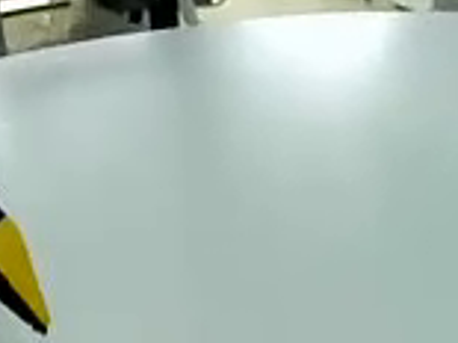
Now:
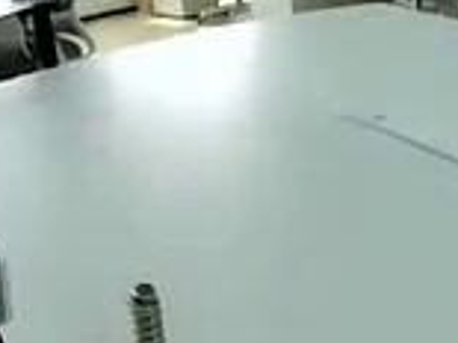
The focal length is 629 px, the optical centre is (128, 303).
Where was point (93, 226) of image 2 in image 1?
[167, 251]
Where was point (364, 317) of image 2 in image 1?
out of view
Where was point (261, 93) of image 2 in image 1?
[389, 106]
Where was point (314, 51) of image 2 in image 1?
[451, 65]
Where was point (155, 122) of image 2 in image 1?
[265, 122]
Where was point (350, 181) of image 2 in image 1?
out of view
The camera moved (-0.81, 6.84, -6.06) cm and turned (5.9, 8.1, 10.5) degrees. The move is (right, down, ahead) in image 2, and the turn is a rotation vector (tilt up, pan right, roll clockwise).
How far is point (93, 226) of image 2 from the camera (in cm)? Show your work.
Match in image 1: (167, 251)
Lens distortion: small
With the camera's turn undone = (167, 251) rotated by (-5.9, -8.1, -10.5) degrees = (74, 318)
Disparity in y = 318 - 226 = 92 px
Pixels from centre = 318 - 303 = 15 px
Depth = (focal length * move down - pixels from centre * move ahead) / disparity = (629 * 6.84 - 15 * (-6.06)) / 92 = (4302.36 - (-90.9)) / 92 = 4393.26 / 92 = 47.8 cm
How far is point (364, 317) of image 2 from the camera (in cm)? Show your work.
Match in image 1: out of view, so can't triangulate
Depth by eye ≈ 35.1 cm
